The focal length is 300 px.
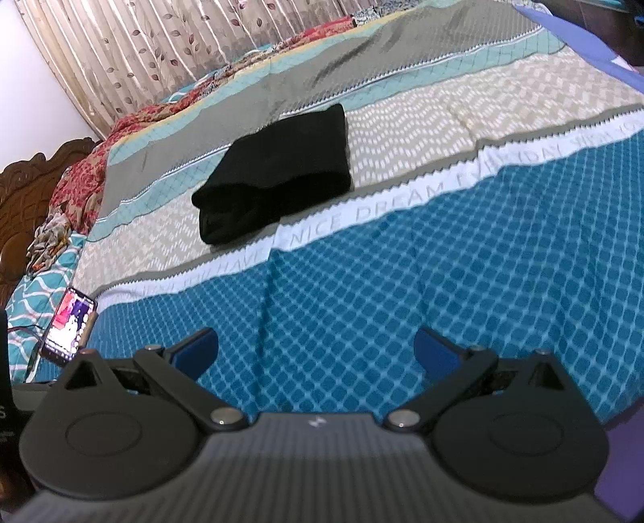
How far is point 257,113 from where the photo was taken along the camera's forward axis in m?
0.65

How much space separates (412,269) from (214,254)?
273 millimetres

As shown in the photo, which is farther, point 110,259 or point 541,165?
point 110,259

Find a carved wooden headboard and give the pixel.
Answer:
(28,193)

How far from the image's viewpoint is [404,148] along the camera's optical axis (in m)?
0.34

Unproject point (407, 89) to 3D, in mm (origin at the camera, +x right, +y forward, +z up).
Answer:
(170, 471, 312)

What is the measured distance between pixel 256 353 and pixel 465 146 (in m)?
0.30

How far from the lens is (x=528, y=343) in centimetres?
14.0

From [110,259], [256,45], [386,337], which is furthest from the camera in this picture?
[256,45]

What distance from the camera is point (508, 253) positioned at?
18.8cm

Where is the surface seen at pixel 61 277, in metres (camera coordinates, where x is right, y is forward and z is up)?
(-0.819, 0.723, -0.055)

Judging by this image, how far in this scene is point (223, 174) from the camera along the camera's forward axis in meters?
0.38

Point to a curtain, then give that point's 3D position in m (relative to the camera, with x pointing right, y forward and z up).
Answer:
(161,52), at (-0.708, 1.019, 0.962)

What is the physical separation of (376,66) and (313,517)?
680 mm

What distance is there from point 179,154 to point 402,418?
0.83 metres

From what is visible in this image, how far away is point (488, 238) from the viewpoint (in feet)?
0.67

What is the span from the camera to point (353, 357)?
0.20 metres

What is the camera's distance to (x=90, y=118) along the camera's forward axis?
4.115ft

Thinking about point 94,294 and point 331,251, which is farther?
point 94,294
